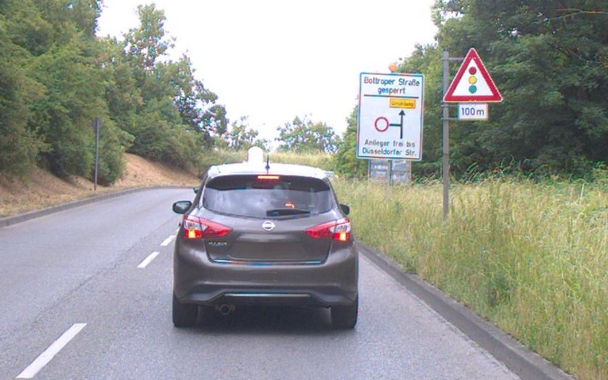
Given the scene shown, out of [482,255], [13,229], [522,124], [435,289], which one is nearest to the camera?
[482,255]

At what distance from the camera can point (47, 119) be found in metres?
40.1

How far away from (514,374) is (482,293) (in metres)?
2.68

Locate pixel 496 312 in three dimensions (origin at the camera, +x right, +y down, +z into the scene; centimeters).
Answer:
(177, 108, 1079)

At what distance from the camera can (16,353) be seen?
31.4 feet

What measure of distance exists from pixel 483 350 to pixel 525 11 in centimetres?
2719

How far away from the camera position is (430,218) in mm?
16969

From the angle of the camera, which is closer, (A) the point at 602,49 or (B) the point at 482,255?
(B) the point at 482,255

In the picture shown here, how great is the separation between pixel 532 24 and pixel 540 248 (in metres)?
30.4

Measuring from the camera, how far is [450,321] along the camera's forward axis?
467 inches

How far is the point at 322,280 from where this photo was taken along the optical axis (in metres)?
10.6

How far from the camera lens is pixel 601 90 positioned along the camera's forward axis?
4042 centimetres

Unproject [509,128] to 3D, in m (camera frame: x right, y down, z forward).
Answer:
(6.64, -1.88, 37.71)

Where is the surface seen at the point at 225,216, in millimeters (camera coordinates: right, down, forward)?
(-718, 234, 10770)

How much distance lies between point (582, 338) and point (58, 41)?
37296mm

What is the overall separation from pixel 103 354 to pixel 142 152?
6788 centimetres

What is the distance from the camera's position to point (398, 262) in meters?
17.6

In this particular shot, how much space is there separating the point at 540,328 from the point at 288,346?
85.5 inches

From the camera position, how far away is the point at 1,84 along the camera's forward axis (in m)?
32.5

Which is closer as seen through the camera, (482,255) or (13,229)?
(482,255)

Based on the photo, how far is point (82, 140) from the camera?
159ft

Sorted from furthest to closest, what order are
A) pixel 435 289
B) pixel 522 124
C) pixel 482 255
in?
pixel 522 124 > pixel 435 289 > pixel 482 255
